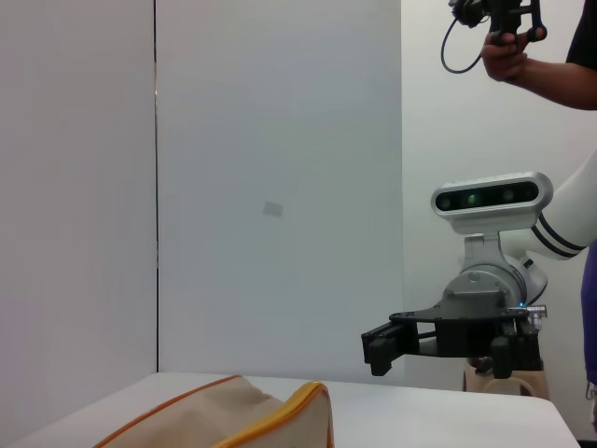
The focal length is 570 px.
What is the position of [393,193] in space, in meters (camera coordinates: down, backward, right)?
(-0.046, -0.790, 0.140)

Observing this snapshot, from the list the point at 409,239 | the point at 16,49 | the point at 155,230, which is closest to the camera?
the point at 16,49

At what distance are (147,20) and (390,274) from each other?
20.00 inches

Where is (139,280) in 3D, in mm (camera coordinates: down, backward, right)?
(80, -845, -226)

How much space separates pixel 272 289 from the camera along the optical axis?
84.6 cm

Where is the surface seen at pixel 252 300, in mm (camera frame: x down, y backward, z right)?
(110, -852, -60)

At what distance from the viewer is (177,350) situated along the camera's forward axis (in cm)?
89.0

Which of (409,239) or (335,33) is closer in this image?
(335,33)

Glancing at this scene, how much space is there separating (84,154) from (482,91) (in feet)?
3.760

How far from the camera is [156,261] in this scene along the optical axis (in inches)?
34.82

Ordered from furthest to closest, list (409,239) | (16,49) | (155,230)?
(409,239), (155,230), (16,49)

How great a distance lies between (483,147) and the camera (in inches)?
60.33

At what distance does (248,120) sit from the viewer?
2.736 feet

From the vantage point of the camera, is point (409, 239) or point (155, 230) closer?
point (155, 230)

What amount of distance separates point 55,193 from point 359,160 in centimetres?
40.4

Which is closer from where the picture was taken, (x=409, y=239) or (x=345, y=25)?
(x=345, y=25)

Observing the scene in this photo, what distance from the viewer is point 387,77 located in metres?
0.783

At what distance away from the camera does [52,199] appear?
694mm

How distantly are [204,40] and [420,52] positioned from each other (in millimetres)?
914

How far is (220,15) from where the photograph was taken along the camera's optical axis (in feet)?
2.730

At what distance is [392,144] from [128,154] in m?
0.369

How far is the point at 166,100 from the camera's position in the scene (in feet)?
2.840

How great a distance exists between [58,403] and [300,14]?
0.610 m
